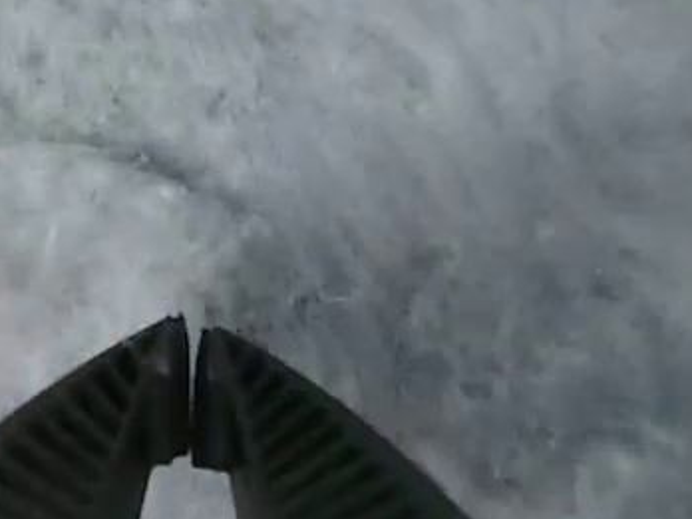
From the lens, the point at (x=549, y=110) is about 129 millimeters away.
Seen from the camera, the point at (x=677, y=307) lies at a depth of 132 millimeters.
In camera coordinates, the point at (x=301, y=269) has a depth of 129 millimeters.
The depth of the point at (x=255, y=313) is 129 millimeters.
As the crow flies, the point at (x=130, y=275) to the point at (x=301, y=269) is 25 millimeters.
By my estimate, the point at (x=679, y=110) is 130 millimeters from the camera.
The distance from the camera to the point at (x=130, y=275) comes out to 126 millimeters.
